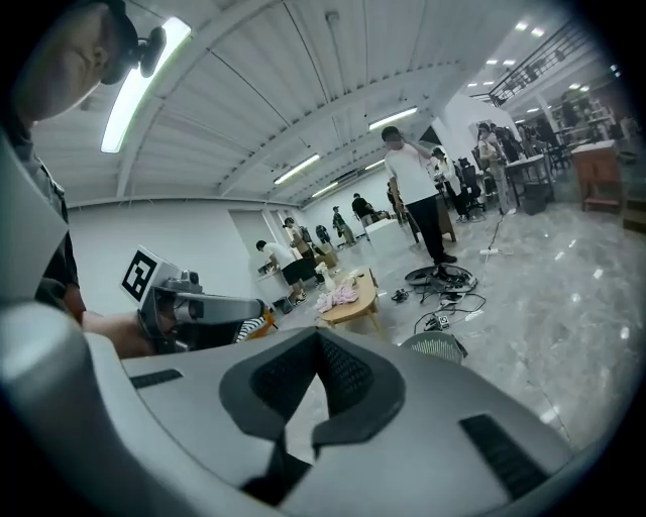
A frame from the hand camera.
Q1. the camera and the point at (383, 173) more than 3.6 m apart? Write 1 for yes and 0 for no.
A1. 1

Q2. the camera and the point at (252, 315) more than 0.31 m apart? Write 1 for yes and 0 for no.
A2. 0

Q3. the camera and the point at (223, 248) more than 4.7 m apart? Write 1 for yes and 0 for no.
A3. 0

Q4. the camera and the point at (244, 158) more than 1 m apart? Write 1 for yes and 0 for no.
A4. 1

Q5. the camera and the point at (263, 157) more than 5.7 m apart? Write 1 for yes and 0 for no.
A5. 0

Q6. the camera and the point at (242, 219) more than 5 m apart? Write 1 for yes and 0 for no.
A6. 0

